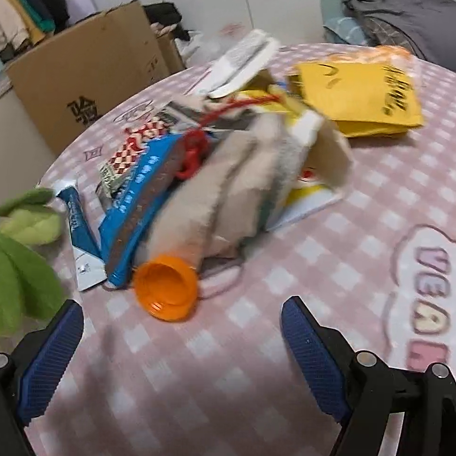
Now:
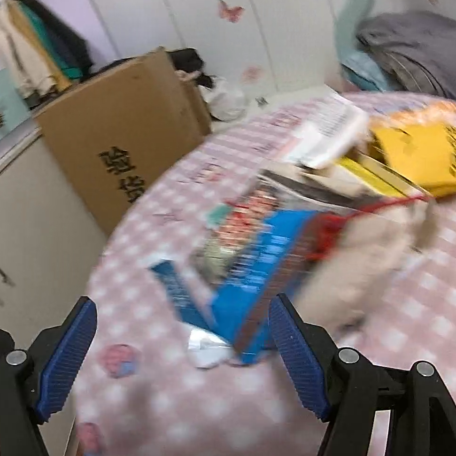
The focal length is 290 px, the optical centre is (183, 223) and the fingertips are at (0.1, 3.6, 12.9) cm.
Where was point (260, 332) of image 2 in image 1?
[125, 252]
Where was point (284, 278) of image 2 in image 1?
[151, 198]
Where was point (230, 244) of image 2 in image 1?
[122, 169]
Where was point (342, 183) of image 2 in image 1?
[232, 108]
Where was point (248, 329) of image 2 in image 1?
[116, 249]
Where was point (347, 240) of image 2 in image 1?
[210, 158]
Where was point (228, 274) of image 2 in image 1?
[115, 197]
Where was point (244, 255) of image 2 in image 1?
[127, 177]
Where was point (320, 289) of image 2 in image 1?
[174, 207]
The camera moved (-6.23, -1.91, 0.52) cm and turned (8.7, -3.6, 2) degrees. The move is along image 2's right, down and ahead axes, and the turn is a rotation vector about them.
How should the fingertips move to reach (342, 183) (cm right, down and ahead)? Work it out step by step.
In image 1: (232, 108)
Lens distortion: too large to triangulate
Depth by eye: about 16.3 cm
Right of the camera: about 10.1 cm
Down from the camera: about -2.5 cm
Offset = (right, down, depth) - fingertips = (10.1, -2.5, 16.3) - (0.1, 3.6, 12.9) = (10.0, -6.1, 3.4) cm
Is that point where the fingertips would close? no
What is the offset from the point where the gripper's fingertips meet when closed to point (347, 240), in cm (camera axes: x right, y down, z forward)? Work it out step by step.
In image 1: (210, 158)
Lens distortion: too large to triangulate
Depth by eye: about 13.0 cm
Right of the camera: about 8.3 cm
Down from the camera: about 0.9 cm
Offset = (right, down, depth) - fingertips = (8.3, 0.9, 13.0) - (0.1, 3.6, 12.9) = (8.2, -2.7, 0.1) cm
Is that point where the fingertips would close? no
